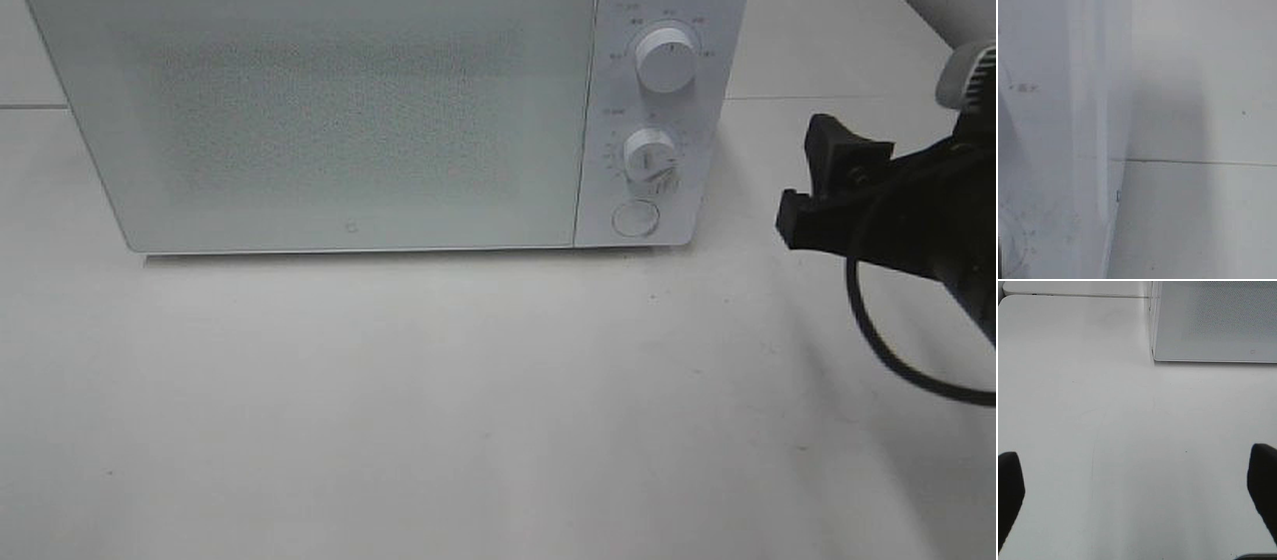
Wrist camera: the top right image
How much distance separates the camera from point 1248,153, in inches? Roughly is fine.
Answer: About 23 in from the camera.
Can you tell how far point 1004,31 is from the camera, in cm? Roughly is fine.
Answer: Around 23 cm.
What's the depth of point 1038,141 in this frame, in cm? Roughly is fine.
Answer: I'd estimate 25 cm.
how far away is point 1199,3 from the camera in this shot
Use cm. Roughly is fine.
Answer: It's 100 cm away.
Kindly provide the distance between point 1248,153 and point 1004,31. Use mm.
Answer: Roughly 376 mm in a straight line.
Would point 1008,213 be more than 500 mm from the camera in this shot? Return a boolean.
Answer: False
